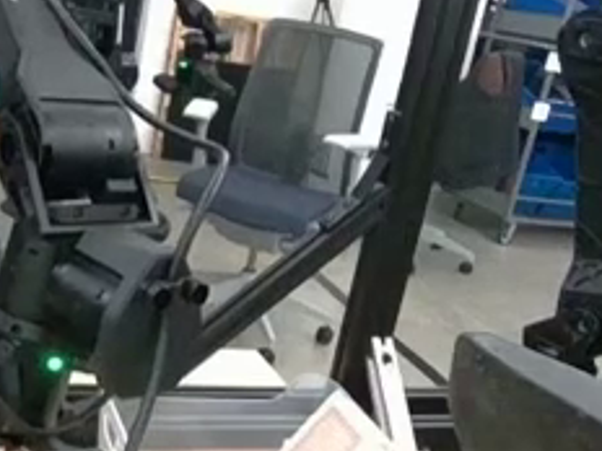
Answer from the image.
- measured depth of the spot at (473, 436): 0.11 meters
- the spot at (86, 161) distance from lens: 0.43 meters
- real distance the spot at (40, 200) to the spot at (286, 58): 2.27 meters
